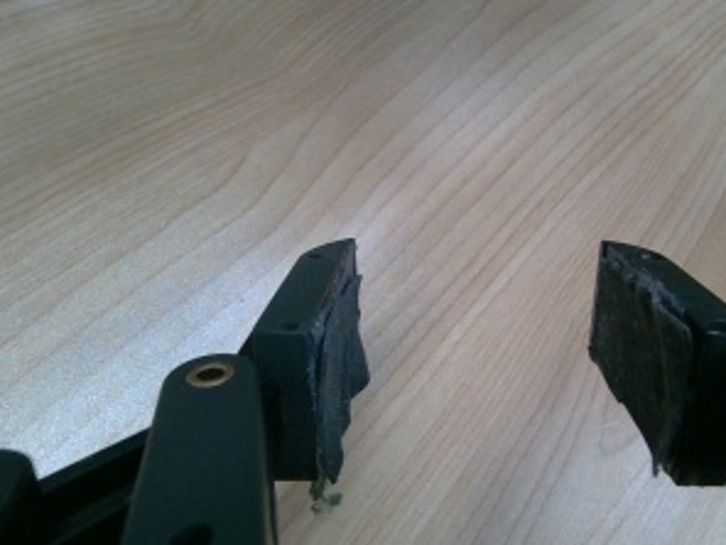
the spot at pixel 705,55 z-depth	21.1 cm.
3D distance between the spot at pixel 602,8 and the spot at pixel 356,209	14.5 cm.
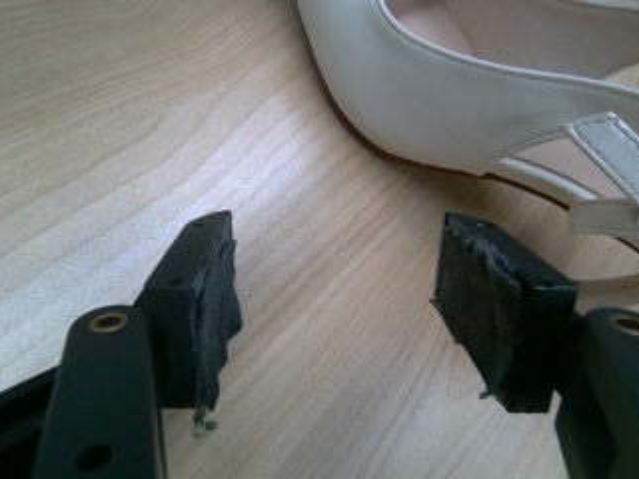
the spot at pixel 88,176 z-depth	12.2 cm.
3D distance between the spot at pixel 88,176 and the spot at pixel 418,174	11.6 cm.
